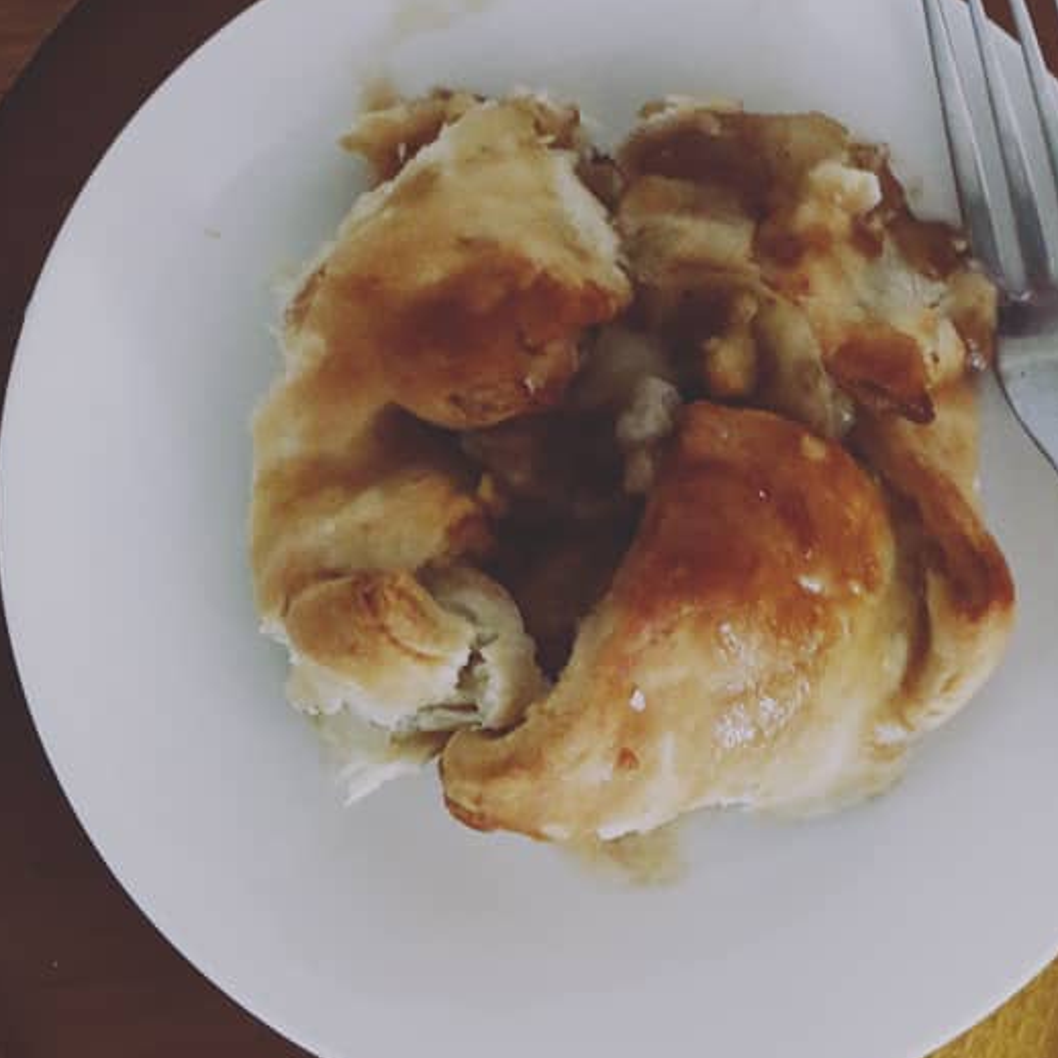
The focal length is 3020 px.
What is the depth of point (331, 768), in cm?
41.3
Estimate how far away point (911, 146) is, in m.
0.423
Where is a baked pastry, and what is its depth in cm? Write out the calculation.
Pixel: (628, 468)
Endpoints: (284, 352), (1007, 597)
Size in the image = sqrt((1007 - 284)^2 + (597 - 352)^2) = 763 px
Physical size: about 9.9 cm
Depth = focal length * physical size / size in the image = 3020 * 9.9 / 763 = 39.2 cm
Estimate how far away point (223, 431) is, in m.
0.421
